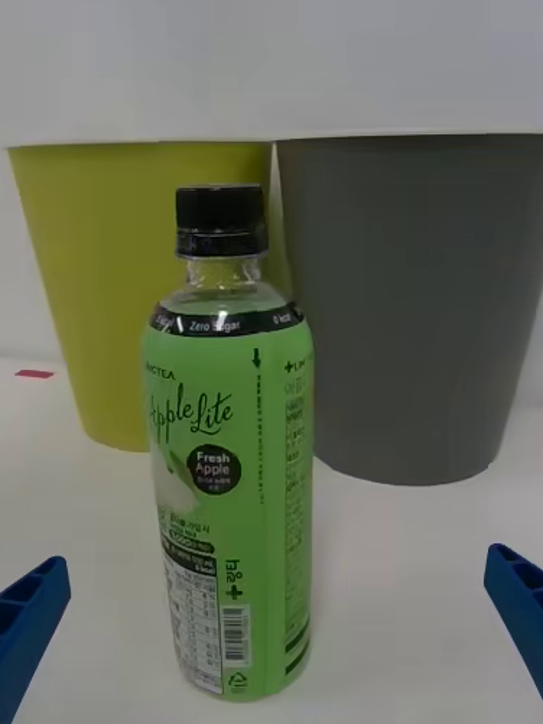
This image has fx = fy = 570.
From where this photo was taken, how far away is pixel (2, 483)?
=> ~16.2 inches
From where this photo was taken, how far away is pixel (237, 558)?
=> ~8.0 inches
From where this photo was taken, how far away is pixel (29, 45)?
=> ~21.6 inches
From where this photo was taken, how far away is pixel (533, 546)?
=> ~13.0 inches
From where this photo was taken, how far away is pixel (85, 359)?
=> ~17.1 inches
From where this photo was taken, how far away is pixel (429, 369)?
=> ~14.2 inches
